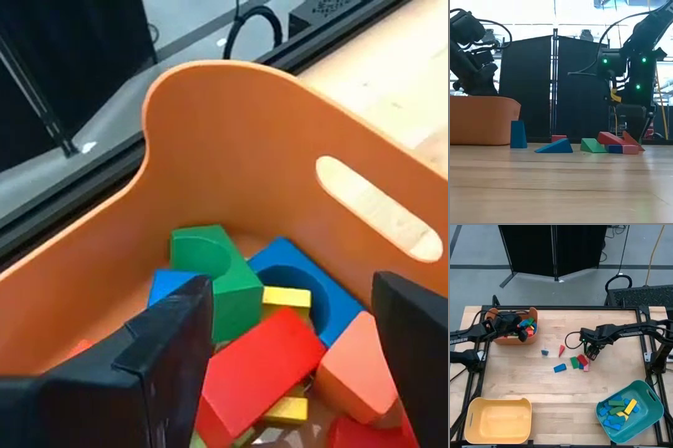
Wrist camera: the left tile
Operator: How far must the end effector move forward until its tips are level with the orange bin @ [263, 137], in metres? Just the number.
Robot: 0.083
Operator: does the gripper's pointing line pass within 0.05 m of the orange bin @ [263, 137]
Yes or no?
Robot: Yes.
